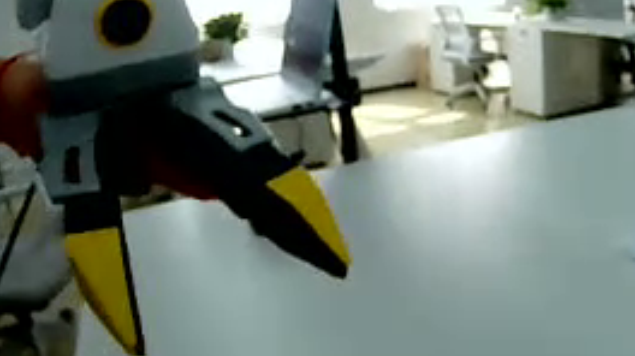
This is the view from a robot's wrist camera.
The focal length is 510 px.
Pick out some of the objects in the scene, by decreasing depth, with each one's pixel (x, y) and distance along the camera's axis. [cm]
- gray office chair: [470, 61], 409.4 cm
- white desk: [494, 20], 404.6 cm
- white cabinet: [554, 75], 350.8 cm
- green potted plant: [222, 32], 318.6 cm

